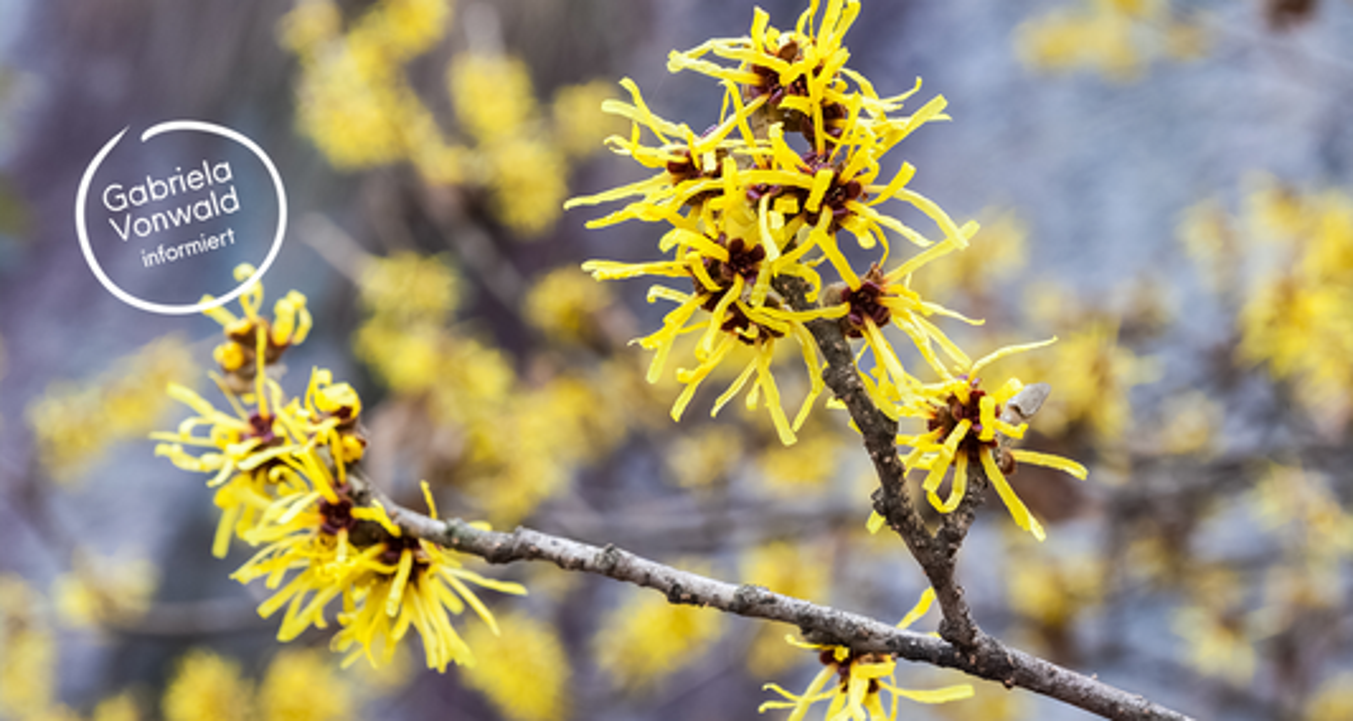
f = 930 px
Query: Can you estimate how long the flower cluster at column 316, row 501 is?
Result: about 70 mm
